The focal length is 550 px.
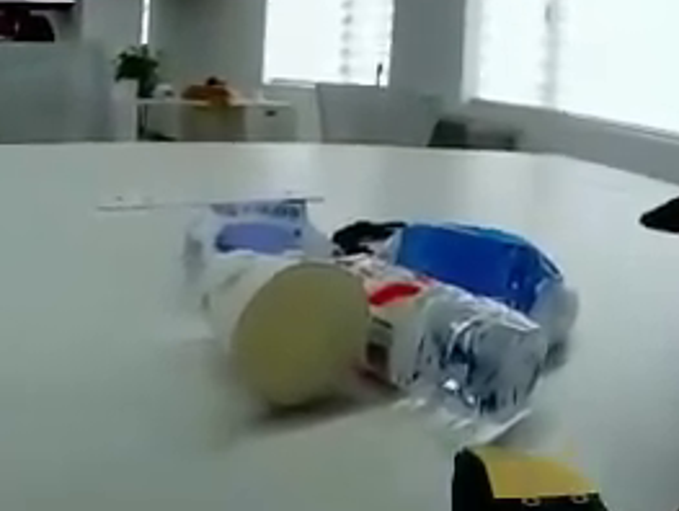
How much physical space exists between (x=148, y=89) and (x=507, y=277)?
3.64 meters

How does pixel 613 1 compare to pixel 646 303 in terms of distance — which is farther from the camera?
pixel 613 1

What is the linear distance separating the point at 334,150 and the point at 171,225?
78.0 cm

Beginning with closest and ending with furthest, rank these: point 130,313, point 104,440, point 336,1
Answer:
point 104,440 → point 130,313 → point 336,1

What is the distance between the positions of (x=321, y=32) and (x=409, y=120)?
2162 millimetres

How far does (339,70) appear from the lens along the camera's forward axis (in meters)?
3.85

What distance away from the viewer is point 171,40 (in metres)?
5.87

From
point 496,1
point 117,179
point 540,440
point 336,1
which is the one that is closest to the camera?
point 540,440

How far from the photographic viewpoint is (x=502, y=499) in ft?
0.30

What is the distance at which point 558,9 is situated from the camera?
241.0 cm

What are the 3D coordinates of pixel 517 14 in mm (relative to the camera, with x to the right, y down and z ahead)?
(1007, -1237, 2621)

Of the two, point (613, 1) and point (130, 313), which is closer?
point (130, 313)

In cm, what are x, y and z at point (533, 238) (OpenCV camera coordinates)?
(24.0, -1.6, 64.7)

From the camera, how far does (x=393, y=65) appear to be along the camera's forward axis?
132.01 inches

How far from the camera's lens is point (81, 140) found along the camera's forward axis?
136.0 centimetres

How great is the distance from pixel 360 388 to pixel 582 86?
2.54m

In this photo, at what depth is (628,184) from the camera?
1.25 metres

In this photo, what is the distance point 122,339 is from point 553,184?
3.276 feet

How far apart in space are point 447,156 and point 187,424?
1.26 meters

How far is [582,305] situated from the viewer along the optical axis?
1.452ft

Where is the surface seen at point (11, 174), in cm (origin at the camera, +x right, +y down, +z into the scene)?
(-49.7, -11.9, 72.1)

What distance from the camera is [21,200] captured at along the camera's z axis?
59.2 centimetres

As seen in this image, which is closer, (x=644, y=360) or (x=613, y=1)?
(x=644, y=360)
